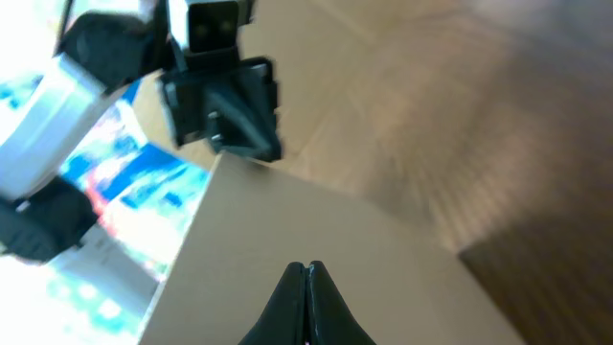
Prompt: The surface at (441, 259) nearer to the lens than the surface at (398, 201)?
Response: yep

